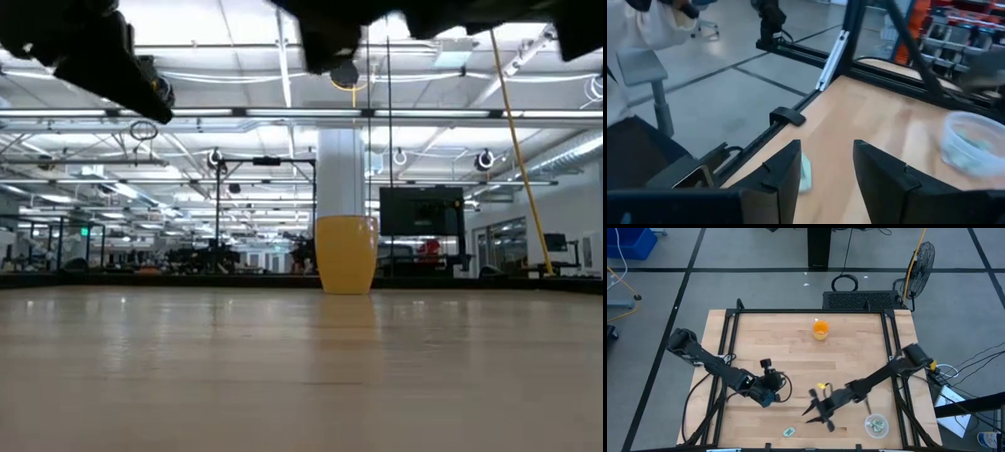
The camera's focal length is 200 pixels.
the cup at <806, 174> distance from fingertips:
15.7cm
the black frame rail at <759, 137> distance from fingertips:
21.5cm
